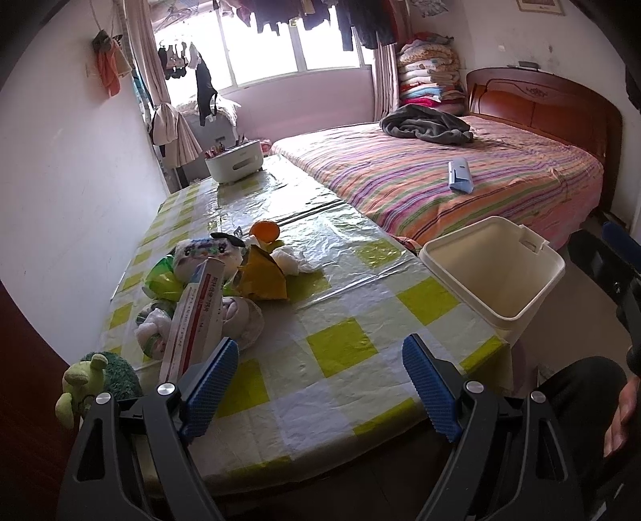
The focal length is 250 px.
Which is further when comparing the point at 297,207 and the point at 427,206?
the point at 297,207

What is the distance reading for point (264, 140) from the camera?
2.230m

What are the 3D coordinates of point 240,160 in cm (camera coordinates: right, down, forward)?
(-27.8, -38.7, 76.3)

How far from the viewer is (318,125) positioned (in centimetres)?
246.3

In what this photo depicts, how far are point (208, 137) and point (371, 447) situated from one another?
2.211 m

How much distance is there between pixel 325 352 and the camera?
233 millimetres

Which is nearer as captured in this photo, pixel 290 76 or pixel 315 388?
pixel 315 388

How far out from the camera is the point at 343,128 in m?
1.364

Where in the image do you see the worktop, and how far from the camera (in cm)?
(341, 345), 23.6 cm

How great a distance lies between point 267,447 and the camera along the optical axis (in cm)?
16.4

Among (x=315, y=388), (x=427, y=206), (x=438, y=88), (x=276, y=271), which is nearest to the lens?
(x=315, y=388)

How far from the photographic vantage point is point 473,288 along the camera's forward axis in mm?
365

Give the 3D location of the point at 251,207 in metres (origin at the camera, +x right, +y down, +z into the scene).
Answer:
(-0.169, -0.158, 0.572)

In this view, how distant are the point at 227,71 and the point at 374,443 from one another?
2966mm

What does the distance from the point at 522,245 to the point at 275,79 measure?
2775 millimetres

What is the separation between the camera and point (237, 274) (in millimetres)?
278

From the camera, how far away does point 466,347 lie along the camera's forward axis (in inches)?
7.83

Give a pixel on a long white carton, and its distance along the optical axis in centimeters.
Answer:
(198, 317), 18.8 centimeters

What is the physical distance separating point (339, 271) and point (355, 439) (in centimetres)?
21.1
